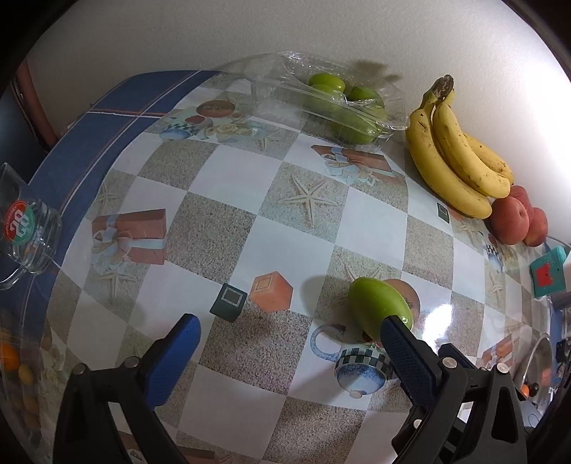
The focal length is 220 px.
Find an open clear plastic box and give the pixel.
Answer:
[321,99]

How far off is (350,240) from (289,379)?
0.391ft

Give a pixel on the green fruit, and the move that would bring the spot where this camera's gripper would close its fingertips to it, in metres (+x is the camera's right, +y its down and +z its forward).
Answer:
(377, 306), offset (0.058, 0.001, 0.001)

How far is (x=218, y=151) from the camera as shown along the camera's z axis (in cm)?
19.1

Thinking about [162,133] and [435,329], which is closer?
[435,329]

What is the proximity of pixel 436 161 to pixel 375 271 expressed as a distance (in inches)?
6.03

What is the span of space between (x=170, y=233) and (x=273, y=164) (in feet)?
0.36

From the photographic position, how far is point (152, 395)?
0.179ft

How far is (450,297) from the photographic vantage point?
17.1 cm

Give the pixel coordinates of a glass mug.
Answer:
(28, 235)

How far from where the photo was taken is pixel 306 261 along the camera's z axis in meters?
0.17

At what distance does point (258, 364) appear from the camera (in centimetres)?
13.7

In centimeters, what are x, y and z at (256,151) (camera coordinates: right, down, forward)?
(-3.2, -9.7, 19.7)

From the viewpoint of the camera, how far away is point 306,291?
0.526 feet

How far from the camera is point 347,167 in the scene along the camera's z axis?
206 millimetres

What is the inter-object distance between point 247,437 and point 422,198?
0.28 meters

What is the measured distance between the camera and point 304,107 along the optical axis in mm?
203

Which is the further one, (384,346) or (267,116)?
(267,116)

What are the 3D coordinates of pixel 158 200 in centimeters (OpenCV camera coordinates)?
(-11.7, -4.6, 16.7)

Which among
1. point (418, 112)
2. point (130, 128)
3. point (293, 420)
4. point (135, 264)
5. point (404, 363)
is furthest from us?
point (130, 128)
